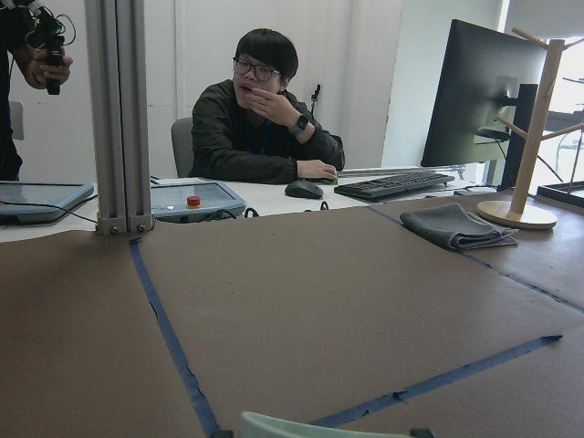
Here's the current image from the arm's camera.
closest between pixel 239,88 and pixel 548,61: pixel 548,61
pixel 228,87 camera range: 1433mm
additional distance pixel 443,186 beyond pixel 347,216: 676mm
pixel 306,376 distance from viewpoint: 316mm
pixel 545,416 z-depth: 292mm
pixel 347,216 → pixel 545,416 length: 433mm
pixel 228,87 to pixel 306,376 dist: 1274mm
